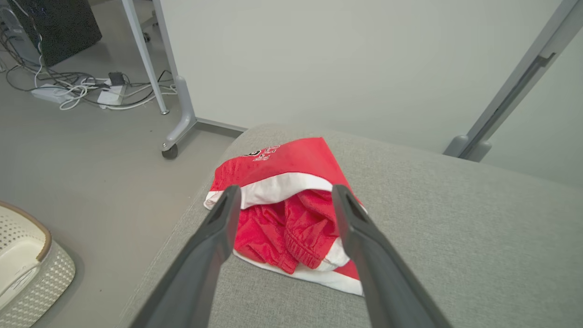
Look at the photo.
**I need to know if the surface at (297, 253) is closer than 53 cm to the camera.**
Yes

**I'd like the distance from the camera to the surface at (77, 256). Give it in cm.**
59.4

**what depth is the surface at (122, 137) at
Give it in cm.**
92.0

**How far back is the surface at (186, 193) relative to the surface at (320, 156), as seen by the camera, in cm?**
47.6

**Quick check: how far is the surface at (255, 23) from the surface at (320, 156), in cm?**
51.2

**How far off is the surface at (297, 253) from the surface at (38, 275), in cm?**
61.8

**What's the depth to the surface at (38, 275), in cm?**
46.0

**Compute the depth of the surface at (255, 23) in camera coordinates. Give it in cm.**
60.8

